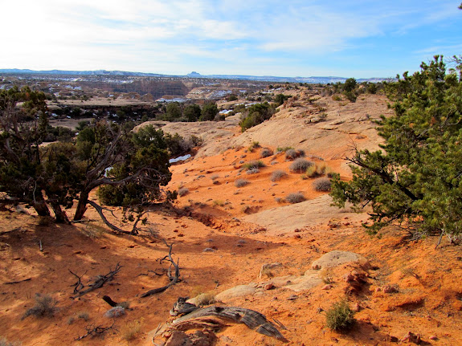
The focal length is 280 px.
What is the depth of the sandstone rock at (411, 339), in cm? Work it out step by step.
Opposite edges: (402, 337), (421, 341)
Real span ≈ 23.5 cm
Span in the image = √((421 − 402)² + (341 − 337)²) = 19 px
Depth = focal length × real span ÷ span in the image = 280 × 23.5 ÷ 19 = 346.3 cm
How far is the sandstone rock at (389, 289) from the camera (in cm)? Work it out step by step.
Opposite edges: (382, 289), (398, 289)
Real span ≈ 25.7 cm
Span in the image = 398 − 382 = 16 px
Depth = focal length × real span ÷ span in the image = 280 × 25.7 ÷ 16 = 449.8 cm
